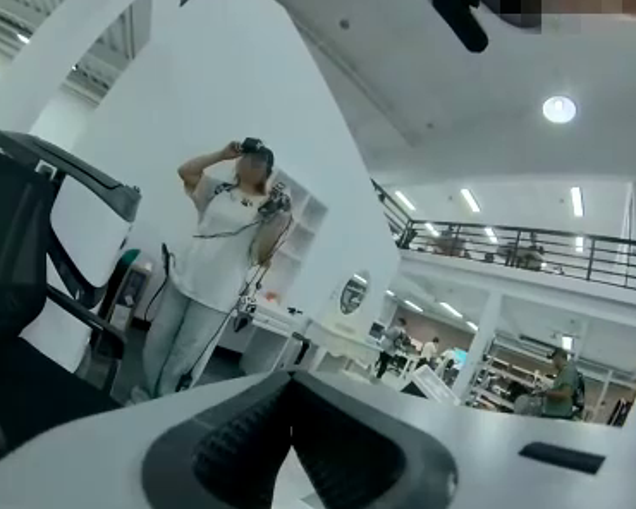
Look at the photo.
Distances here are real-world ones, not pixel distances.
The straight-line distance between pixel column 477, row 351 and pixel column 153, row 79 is 5.40 meters.
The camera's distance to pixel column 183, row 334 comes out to 1.16 meters.
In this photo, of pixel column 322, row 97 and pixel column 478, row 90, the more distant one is pixel column 478, row 90.
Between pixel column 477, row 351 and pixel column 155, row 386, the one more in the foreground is pixel column 155, row 386.
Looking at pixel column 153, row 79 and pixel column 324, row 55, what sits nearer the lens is pixel column 153, row 79.
